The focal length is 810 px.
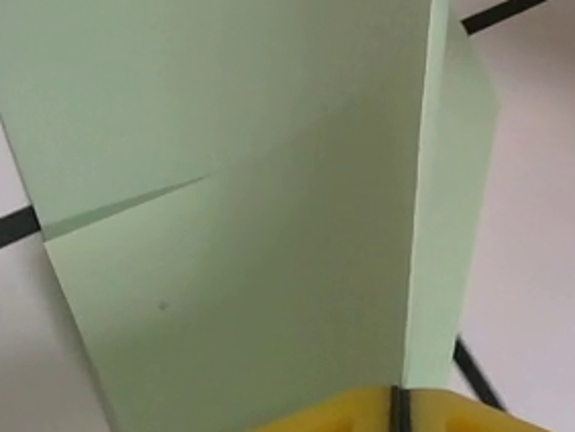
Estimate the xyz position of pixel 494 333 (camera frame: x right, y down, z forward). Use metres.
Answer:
(0.037, 0.021, 0.144)

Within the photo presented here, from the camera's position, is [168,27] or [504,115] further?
[504,115]

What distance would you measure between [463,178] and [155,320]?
2.58 inches

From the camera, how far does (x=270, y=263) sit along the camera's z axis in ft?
0.427

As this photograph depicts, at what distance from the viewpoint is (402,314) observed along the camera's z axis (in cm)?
13.5

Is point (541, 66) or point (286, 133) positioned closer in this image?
point (286, 133)

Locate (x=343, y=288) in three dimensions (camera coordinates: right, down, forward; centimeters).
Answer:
(0.9, 1.2, 13.3)

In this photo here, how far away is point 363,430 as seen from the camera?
3.19 inches

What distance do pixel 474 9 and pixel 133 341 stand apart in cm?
10.3

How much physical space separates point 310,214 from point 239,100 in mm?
23

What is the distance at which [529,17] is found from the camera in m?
0.178

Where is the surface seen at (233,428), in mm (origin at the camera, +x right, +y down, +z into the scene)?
(-7, 30, 120)

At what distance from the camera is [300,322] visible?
12.9 centimetres

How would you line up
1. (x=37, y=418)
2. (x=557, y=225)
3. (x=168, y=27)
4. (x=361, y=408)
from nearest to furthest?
(x=361, y=408) < (x=37, y=418) < (x=168, y=27) < (x=557, y=225)

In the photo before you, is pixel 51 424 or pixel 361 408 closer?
pixel 361 408

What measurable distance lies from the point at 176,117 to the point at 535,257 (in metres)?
0.073

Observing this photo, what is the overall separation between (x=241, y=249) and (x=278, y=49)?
39mm

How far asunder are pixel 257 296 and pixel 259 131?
0.028 meters

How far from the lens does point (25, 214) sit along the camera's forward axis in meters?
0.119

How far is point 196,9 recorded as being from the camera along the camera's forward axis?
14.2 cm

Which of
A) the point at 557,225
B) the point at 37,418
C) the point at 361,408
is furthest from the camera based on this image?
the point at 557,225

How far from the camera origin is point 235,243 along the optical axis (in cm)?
12.9

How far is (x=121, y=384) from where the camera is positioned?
11.7 cm
